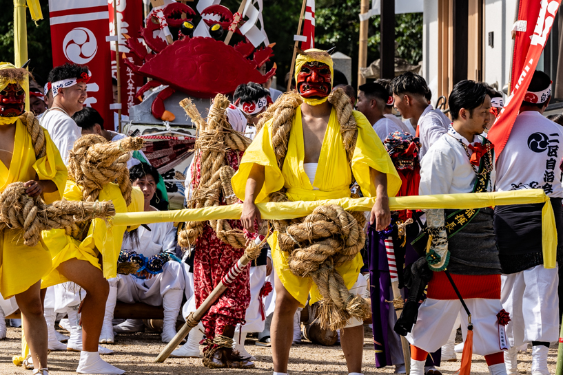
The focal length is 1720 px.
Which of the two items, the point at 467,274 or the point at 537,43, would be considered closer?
the point at 467,274

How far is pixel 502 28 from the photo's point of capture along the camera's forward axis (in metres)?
24.0

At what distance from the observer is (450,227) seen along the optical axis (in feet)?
33.5

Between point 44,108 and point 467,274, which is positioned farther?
point 44,108

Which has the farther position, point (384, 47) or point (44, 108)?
point (384, 47)

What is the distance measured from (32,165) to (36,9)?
9.12 feet

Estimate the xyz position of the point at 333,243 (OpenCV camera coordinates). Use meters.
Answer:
(0.29, 0.31, 9.63)

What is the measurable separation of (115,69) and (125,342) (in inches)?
253

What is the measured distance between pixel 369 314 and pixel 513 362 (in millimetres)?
2533

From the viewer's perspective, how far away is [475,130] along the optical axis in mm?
10532

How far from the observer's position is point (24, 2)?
1249 cm

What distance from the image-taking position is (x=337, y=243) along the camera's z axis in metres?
9.68

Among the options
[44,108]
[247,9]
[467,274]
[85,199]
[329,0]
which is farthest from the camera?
[329,0]

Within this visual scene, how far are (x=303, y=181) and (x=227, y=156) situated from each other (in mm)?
2870

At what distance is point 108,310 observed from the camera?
14739mm

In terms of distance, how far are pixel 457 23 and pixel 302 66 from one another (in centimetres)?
1180

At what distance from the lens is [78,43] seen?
68.2 feet

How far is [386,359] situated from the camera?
11851mm

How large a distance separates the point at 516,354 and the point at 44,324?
337 centimetres

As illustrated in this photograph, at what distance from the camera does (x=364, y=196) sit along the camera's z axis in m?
10.4

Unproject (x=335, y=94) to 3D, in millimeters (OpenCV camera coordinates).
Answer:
(322, -557, 10317)

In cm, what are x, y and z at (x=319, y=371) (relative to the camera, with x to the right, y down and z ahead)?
(27, 130, 1218)

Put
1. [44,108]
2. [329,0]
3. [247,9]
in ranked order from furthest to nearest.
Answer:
[329,0], [247,9], [44,108]
